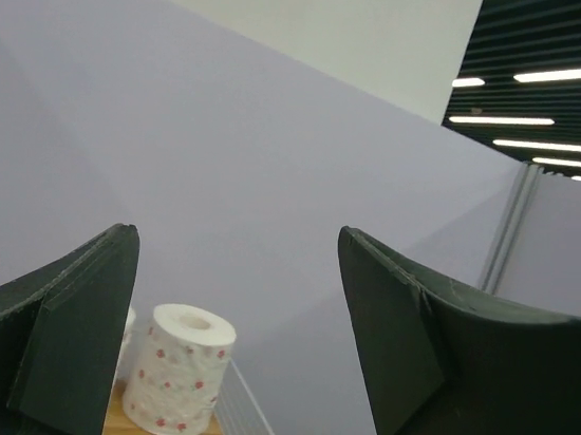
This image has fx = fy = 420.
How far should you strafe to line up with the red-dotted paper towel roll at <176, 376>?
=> 7.2 cm to the left
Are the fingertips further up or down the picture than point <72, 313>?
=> up
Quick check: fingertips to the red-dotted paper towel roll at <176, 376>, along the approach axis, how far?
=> 4.3 cm
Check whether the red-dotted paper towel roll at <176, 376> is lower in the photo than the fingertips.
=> yes
